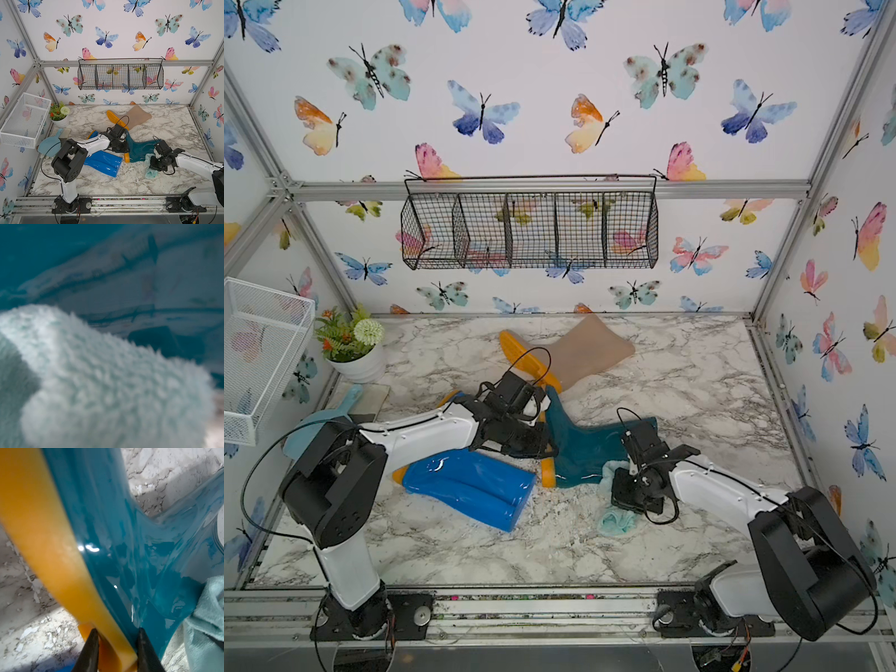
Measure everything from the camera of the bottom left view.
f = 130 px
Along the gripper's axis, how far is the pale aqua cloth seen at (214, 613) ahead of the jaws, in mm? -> Still 44 millimeters.
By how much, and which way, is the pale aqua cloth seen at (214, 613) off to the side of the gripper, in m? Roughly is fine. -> Estimate: 0.12 meters right.
